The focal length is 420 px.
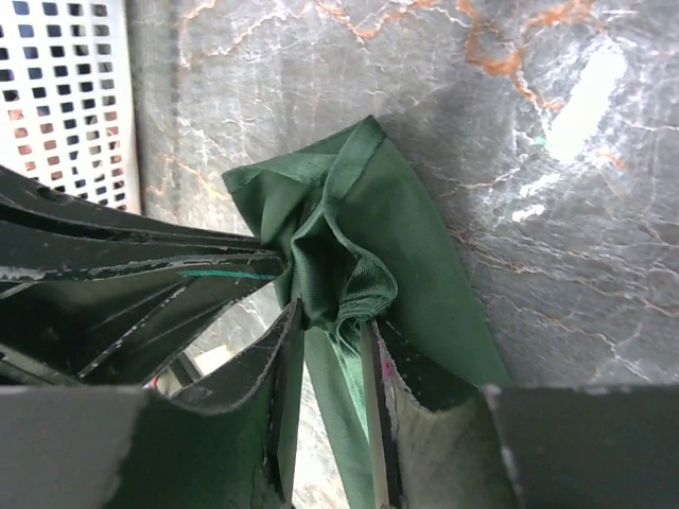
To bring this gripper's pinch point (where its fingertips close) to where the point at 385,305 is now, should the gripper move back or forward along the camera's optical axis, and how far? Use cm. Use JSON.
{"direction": "back", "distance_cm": 1.8}

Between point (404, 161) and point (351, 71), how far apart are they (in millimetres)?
40

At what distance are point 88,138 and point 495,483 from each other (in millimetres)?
308

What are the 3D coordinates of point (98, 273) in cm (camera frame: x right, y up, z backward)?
(-6.9, -0.5, -11.8)

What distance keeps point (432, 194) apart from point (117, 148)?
0.250 metres

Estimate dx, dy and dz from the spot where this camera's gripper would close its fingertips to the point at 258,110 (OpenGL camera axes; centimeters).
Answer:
(-3.4, 8.7, -3.9)

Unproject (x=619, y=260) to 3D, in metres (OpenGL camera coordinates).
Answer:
(0.067, -0.001, -0.098)

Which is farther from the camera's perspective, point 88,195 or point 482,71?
point 88,195

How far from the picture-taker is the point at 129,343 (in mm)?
146

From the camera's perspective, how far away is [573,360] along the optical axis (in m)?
0.112

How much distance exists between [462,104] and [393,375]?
0.255 feet

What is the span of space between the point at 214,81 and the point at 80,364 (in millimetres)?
146

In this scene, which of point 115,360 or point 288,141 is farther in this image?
point 288,141

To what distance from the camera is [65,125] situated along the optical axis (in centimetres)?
25.3

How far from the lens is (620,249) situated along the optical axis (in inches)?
3.82

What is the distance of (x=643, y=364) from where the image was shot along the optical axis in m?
0.100

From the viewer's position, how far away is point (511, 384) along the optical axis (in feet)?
0.414

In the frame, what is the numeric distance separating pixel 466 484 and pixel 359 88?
0.129 meters

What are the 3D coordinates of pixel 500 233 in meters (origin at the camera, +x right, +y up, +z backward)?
(0.046, 0.006, -0.118)

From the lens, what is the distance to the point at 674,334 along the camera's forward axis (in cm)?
9.4

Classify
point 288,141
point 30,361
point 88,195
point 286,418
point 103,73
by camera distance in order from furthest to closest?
point 88,195
point 103,73
point 288,141
point 30,361
point 286,418

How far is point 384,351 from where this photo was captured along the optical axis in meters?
0.099

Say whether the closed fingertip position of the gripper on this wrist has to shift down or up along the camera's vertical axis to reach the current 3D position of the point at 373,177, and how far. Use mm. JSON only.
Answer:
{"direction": "up", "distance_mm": 45}

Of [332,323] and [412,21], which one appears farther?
[332,323]

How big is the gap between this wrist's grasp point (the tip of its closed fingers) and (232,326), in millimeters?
148

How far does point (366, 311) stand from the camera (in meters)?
0.131

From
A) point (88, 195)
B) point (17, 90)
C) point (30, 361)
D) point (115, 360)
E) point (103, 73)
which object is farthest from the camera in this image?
point (88, 195)
